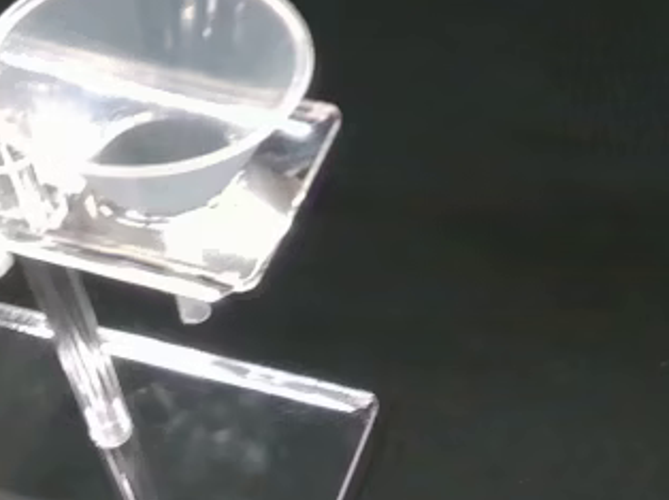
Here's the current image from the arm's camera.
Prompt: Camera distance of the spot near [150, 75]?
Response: Its depth is about 40 cm.

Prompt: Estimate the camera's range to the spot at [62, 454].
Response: Approximately 53 cm.

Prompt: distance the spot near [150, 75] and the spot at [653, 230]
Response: I'd say 28 cm.

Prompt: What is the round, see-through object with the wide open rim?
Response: It looks like a clear plastic cup or funnel.

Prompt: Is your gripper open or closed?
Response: Can't tell, it isn't clearly visible

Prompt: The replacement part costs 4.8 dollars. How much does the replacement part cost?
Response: The replacement part costs 4.8 dollars.

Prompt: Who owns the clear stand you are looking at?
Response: I can't tell who owns it from the photo.

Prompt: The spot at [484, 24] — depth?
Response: I'd estimate 69 cm.

